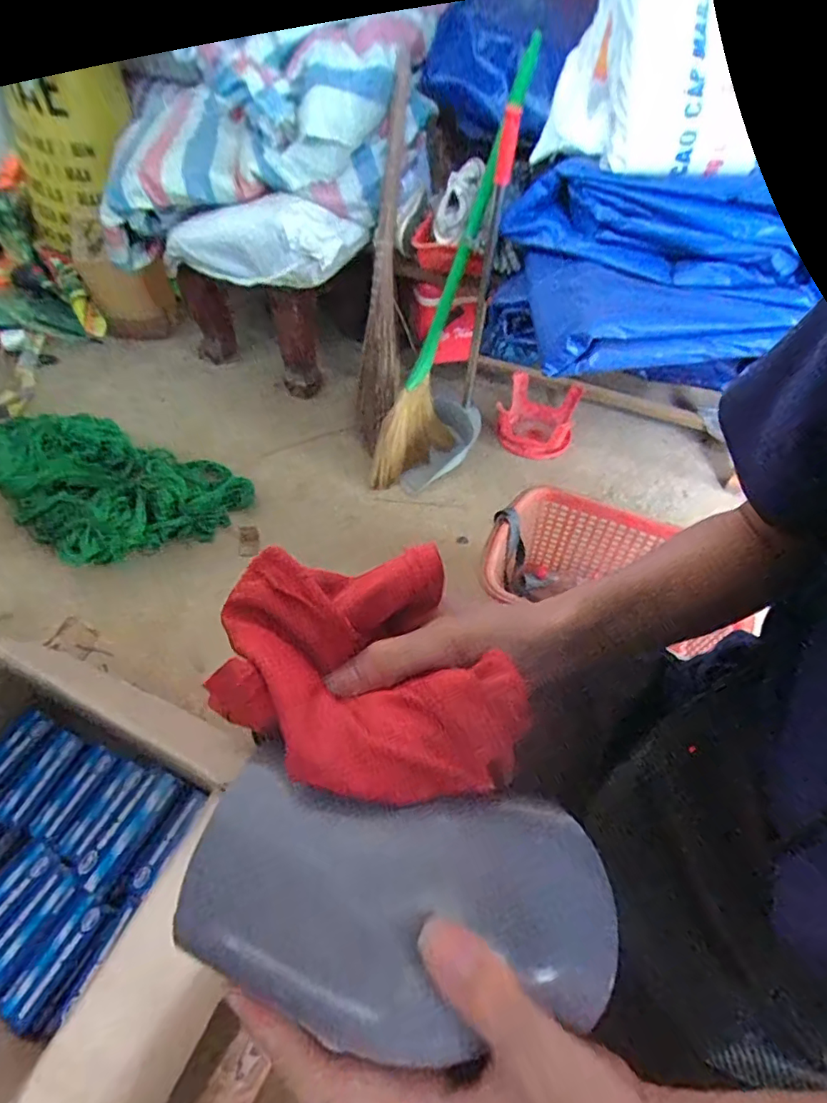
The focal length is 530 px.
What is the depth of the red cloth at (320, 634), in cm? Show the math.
Edge pixels: (205, 689), (527, 689)
True size: about 14.2 cm
Apparent size = 527 - 205 = 322 px
Depth = focal length * true size / apparent size = 530 * 14.2 / 322 = 23.4 cm
